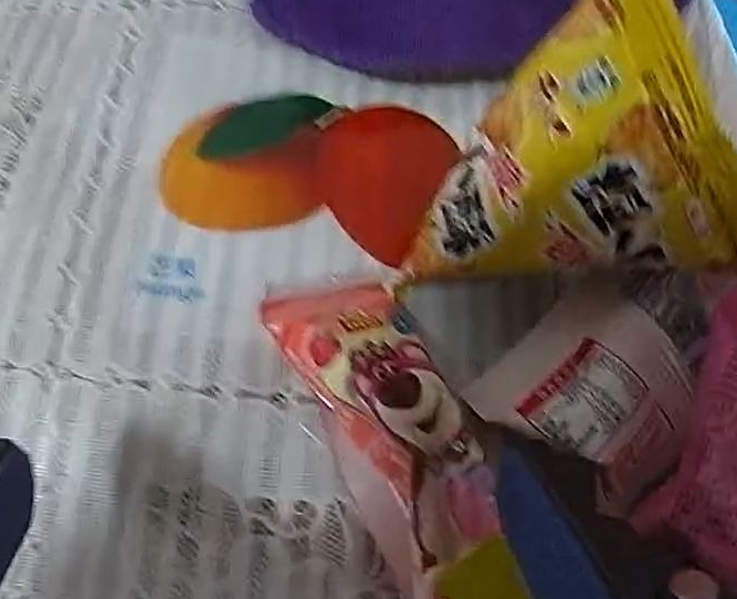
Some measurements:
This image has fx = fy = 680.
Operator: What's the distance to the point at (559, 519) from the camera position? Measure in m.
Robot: about 0.089 m
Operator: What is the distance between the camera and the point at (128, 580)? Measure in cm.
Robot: about 12.7 cm
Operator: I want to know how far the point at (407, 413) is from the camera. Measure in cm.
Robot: about 13.1 cm
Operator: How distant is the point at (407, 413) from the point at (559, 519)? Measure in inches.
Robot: about 1.9 in
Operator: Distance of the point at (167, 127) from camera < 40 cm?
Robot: yes
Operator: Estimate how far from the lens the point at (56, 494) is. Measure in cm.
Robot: about 13.2 cm
